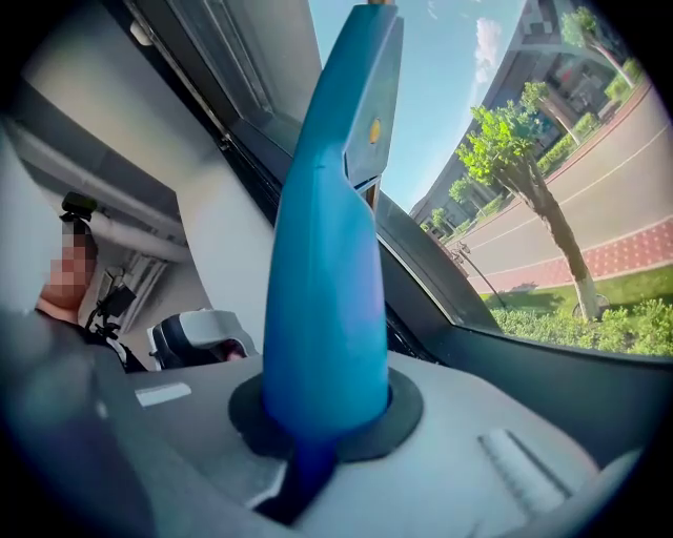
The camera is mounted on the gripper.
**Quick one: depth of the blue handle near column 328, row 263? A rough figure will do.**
That's 5 centimeters.

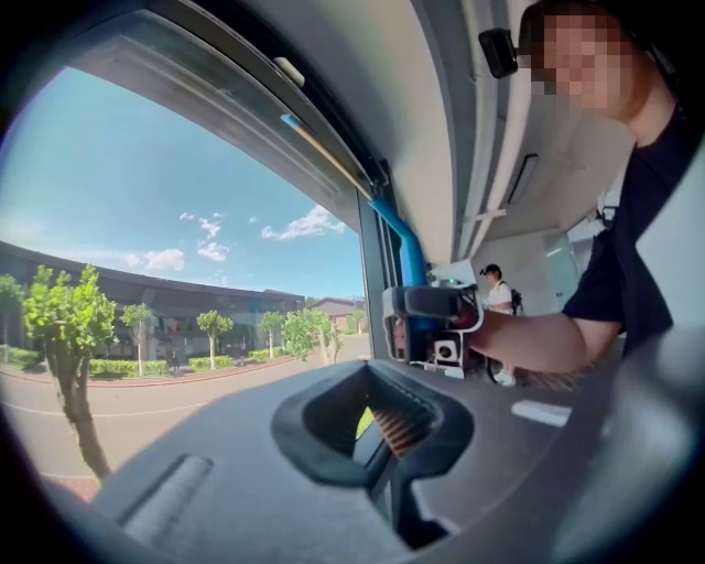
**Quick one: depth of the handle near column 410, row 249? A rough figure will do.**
That's 20 centimeters.

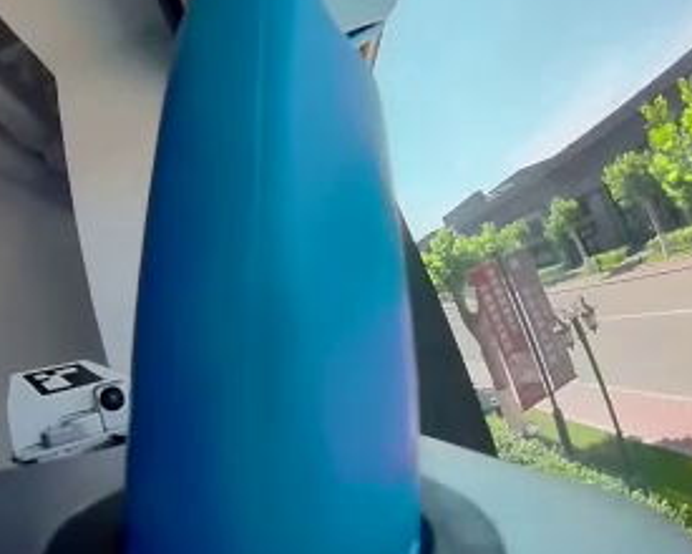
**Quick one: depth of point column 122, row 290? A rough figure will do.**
That's 51 centimeters.

